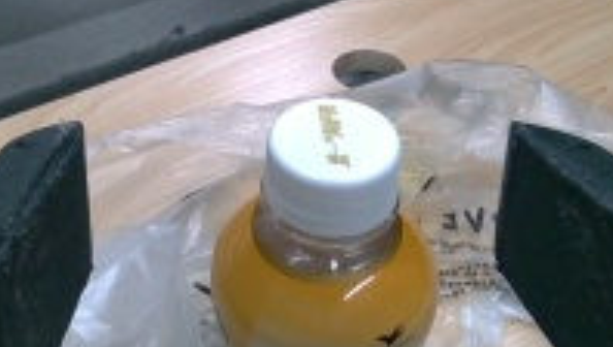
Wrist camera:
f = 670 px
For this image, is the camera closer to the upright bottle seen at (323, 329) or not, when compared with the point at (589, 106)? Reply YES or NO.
YES.
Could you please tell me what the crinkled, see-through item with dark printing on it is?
A clear plastic bag
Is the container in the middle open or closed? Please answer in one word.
Closed
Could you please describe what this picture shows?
A bottle of orange-yellow liquid with a white cap stands between two dark gripper fingers, with a clear printed plastic bag around it on a light wood-grain surface.
